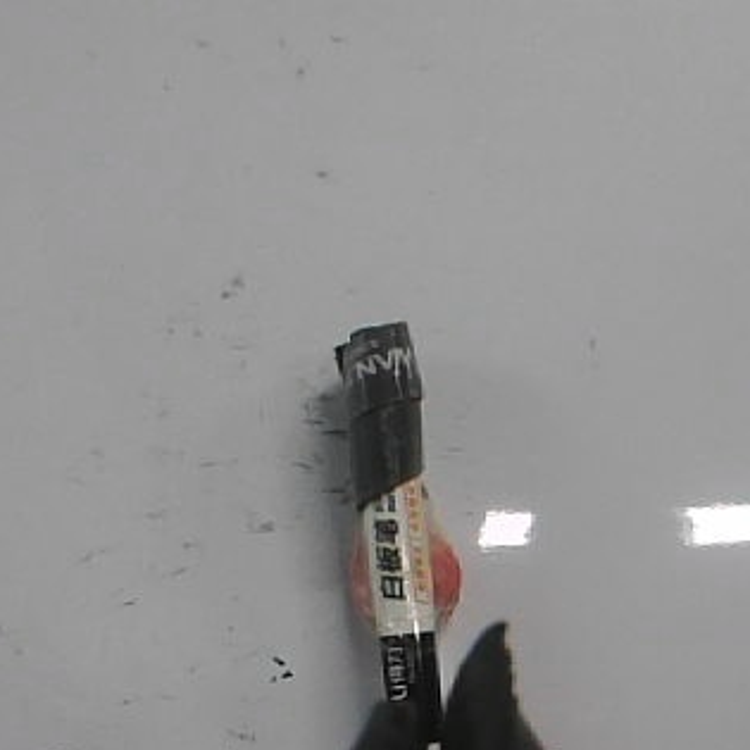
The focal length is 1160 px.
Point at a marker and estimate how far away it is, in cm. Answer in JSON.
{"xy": [377, 360], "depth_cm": 30.1}
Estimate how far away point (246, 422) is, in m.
0.33
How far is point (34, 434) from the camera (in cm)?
32.7
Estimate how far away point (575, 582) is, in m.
0.33
